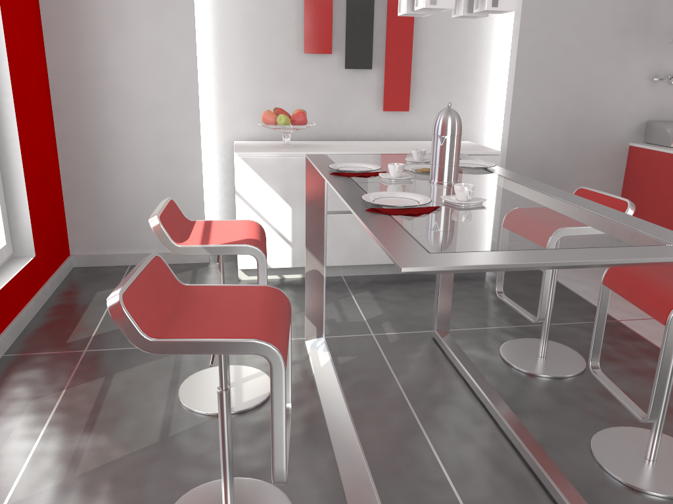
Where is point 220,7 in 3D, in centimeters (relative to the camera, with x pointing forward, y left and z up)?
(405, 81, 170)

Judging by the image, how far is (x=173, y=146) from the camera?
4.07 metres

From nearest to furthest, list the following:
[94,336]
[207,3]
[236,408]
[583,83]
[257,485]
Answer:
[257,485] < [236,408] < [94,336] < [207,3] < [583,83]

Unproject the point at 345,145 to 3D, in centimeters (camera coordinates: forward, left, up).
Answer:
(414, -6, 76)

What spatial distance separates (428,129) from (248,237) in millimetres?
2621

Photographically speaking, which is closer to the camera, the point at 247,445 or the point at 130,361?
the point at 247,445

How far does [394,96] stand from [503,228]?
305 centimetres

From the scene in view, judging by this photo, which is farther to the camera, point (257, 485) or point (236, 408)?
point (236, 408)

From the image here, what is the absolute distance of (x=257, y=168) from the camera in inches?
147

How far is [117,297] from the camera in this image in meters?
1.43

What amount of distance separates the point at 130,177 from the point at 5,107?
3.27ft

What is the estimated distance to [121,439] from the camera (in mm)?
2266

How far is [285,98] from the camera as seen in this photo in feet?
14.1

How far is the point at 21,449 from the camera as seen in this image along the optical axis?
7.19 feet

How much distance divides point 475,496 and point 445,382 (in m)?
0.76

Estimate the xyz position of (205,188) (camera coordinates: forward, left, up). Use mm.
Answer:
(4399, 990, 484)

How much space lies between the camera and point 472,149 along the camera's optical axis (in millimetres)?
4063

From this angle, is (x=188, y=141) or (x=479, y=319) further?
(x=188, y=141)

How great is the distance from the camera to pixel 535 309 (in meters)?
3.60

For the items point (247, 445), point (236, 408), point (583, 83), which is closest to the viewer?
point (247, 445)

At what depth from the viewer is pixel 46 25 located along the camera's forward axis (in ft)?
12.2

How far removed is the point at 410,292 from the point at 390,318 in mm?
463

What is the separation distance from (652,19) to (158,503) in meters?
4.63
